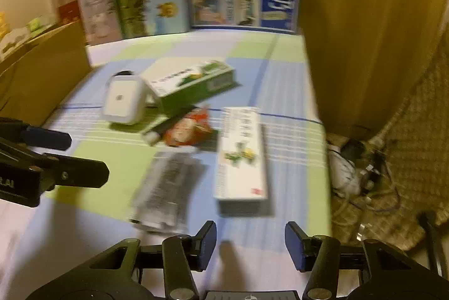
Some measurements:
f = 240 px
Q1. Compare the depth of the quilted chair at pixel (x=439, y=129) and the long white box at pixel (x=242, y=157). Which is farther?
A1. My answer is the quilted chair.

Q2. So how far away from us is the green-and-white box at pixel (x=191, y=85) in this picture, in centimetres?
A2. I'd estimate 28.8 cm.

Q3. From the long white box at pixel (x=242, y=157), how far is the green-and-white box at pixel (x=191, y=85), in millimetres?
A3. My estimate is 145 mm.

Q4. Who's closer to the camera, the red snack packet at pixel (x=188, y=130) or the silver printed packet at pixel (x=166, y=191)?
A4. The silver printed packet is closer to the camera.

